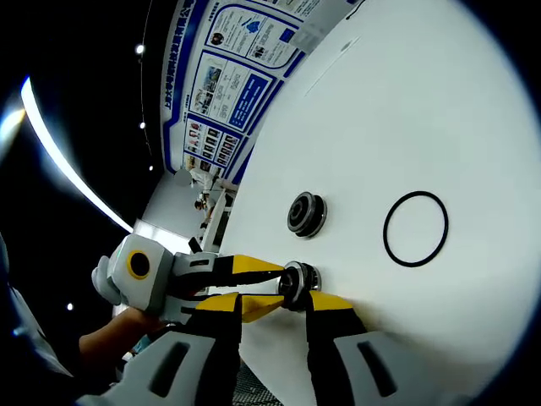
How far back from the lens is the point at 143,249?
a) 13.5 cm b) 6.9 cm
a

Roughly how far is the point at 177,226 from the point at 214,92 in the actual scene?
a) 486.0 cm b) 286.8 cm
b

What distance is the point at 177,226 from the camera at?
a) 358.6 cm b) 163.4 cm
a

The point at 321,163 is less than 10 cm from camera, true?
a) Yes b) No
b

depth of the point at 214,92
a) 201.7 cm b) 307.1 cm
a

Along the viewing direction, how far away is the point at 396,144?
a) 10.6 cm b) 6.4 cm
a

